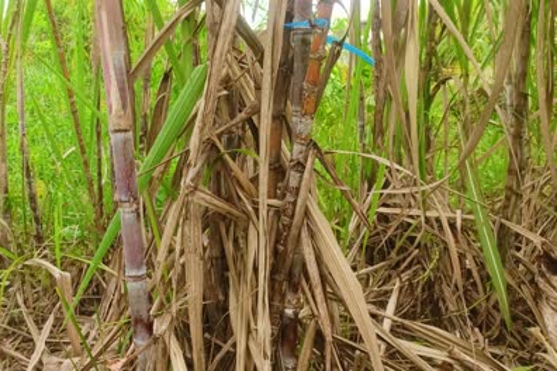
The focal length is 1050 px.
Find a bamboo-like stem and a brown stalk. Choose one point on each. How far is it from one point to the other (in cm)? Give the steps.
Bamboo-like stem: pixel (3, 181), depth ≈ 240.9 cm
Brown stalk: pixel (24, 137), depth ≈ 238.8 cm
Offset in the image plane ≈ 11.5 cm
Depth offset = 240.9 - 238.8 = 2.1 cm
Straight-line distance = sqrt(offset in the image plane^2 + depth offset^2) = sqrt(11.5^2 + 2.1^2) = 11.7 cm
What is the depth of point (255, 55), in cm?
178.3
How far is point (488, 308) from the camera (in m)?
2.19
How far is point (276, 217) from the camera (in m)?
1.75
